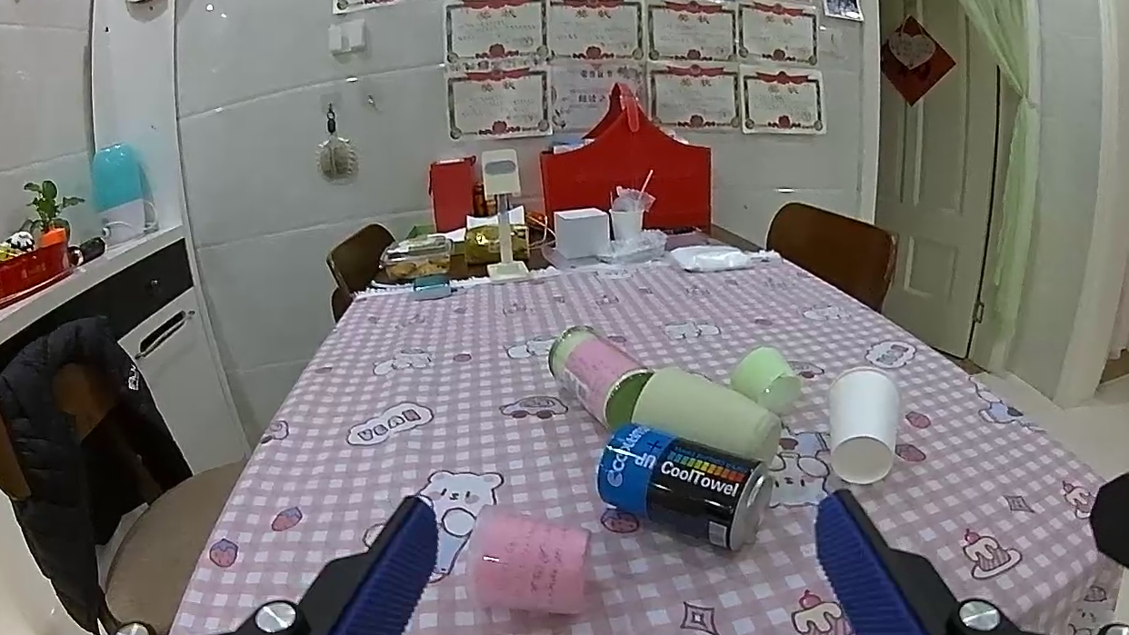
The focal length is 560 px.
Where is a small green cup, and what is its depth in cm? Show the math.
Location: (766, 380)
Opposite edges: (739, 360), (800, 395)
Size in the image = √((800 - 739)² + (395 - 360)²) = 70 px
Physical size ≈ 7.1 cm
Depth = focal length · physical size / size in the image = 560 · 7.1 / 70 = 56.8 cm
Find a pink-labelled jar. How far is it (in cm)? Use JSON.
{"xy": [594, 364], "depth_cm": 52.2}
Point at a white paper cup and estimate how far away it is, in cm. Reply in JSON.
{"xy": [864, 424], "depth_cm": 42.0}
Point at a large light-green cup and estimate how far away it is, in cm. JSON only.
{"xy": [706, 412], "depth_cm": 42.5}
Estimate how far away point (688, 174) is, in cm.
133.0
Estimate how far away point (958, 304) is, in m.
2.25
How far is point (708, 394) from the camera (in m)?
0.44
